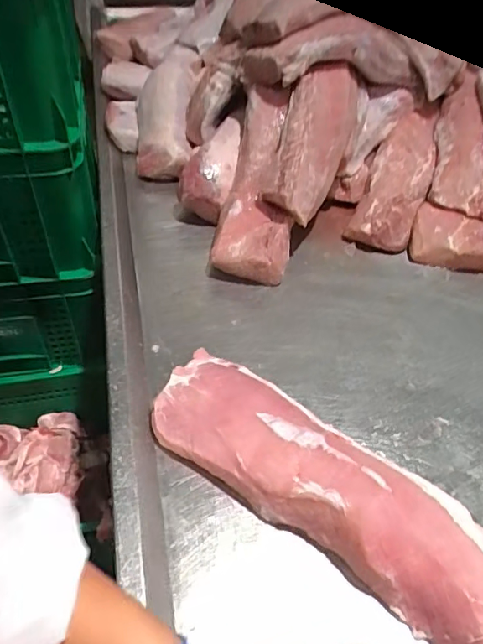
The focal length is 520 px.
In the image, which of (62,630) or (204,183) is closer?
(62,630)

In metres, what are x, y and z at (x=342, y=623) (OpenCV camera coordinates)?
(0.097, 0.290, 0.495)

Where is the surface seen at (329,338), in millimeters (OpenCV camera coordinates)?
(132, 25, 778)

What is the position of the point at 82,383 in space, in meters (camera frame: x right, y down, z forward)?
(-0.353, 0.137, 1.145)

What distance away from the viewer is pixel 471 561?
0.484 metres

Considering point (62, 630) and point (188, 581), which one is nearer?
point (62, 630)

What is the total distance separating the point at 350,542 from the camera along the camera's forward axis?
50.8 cm

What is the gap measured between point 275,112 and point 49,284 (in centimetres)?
50.9

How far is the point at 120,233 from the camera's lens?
0.879 metres

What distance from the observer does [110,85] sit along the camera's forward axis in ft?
4.261

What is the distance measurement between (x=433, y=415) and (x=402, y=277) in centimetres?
29.1

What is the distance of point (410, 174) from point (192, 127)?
437 mm

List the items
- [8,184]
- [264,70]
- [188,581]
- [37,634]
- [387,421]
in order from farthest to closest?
[264,70] → [8,184] → [387,421] → [188,581] → [37,634]

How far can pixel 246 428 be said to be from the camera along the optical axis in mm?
581

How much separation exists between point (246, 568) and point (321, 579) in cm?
7.7

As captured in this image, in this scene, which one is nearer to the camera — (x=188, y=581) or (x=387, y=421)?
(x=188, y=581)

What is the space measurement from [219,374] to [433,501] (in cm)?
28.1

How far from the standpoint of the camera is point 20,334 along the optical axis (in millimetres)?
1028

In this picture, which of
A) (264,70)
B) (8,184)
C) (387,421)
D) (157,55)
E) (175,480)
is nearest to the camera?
(175,480)

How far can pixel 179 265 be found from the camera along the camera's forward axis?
87.4 cm

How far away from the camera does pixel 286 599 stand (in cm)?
50.6

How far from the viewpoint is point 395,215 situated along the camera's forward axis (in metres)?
0.913

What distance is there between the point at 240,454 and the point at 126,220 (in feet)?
1.727
